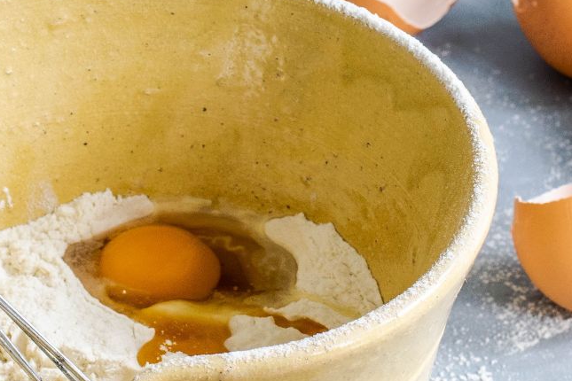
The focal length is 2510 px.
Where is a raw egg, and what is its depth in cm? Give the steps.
Pixel: (193, 278)
Opposite edges: (66, 261), (325, 327)
Apparent size = sqrt((325 - 66)**2 + (327 - 261)**2) = 267 px
Real size ~ 8.7 cm
Distance = focal length * real size / apparent size = 2510 * 8.7 / 267 = 81.8 cm
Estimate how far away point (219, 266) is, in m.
0.824
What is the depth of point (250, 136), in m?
0.833
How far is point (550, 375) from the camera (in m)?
0.830
